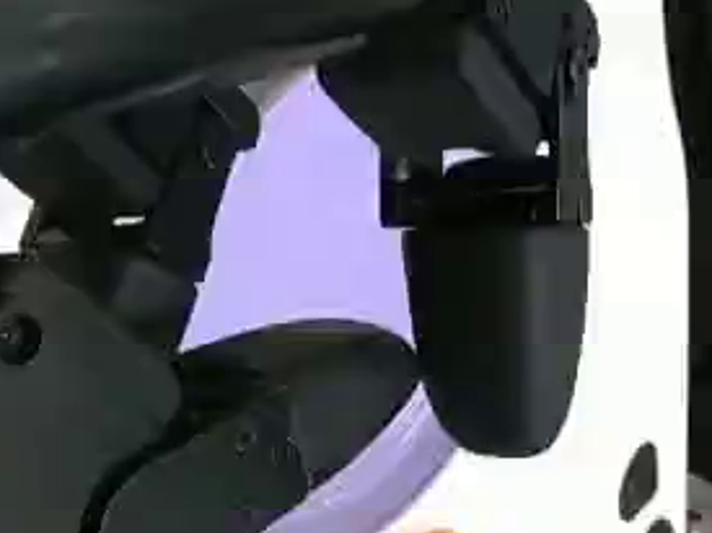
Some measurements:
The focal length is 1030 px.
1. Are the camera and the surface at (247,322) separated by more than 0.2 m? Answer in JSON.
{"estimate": true}
